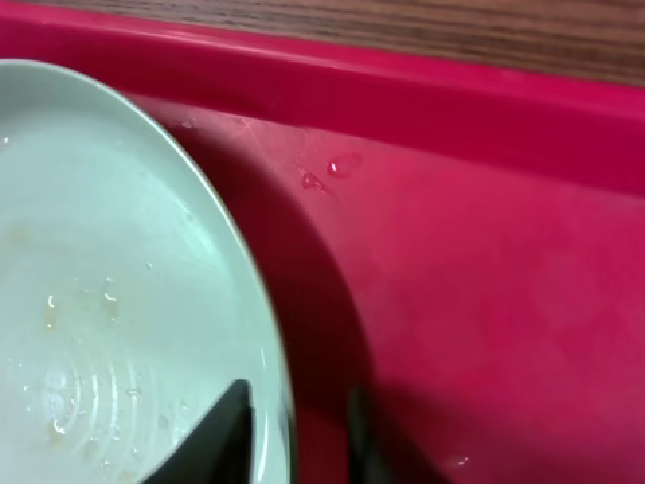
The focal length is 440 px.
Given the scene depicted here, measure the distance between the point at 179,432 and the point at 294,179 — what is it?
7.3 centimetres

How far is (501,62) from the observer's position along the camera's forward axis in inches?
3.82

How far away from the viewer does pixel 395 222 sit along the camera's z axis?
10.1 cm

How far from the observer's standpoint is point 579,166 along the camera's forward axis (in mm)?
86

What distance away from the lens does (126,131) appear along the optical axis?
11.6 cm

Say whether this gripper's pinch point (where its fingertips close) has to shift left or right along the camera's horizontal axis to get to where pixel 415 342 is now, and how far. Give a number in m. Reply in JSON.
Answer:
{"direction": "right", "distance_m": 0.026}

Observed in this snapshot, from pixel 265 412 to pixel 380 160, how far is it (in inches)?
2.55

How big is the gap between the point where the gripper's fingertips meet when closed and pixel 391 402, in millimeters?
22

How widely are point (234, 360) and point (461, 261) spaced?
0.191ft

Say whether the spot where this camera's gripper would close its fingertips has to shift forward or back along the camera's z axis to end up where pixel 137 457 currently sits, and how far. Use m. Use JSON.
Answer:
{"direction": "forward", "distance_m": 0.022}

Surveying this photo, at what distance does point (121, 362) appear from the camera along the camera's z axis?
119 millimetres

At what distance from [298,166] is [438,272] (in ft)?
0.136

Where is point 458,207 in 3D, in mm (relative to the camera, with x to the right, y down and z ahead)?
(30, -7, 97)

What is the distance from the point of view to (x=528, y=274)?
93 mm

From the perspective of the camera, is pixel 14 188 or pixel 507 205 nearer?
pixel 507 205

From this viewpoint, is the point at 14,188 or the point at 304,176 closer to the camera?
the point at 304,176

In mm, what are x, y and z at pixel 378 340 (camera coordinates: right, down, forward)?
(13, 23, 102)

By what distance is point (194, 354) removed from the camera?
111 mm

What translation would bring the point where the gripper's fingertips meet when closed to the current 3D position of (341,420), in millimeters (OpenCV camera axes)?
(10, 8, 10)

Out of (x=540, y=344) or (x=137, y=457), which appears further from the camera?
(x=137, y=457)

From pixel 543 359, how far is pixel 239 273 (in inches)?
2.72

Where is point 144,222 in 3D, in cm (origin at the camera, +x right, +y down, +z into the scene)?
(-4.8, -0.5, 11.5)

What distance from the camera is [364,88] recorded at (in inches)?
3.60

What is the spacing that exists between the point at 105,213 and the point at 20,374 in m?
0.061

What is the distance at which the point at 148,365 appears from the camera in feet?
0.380
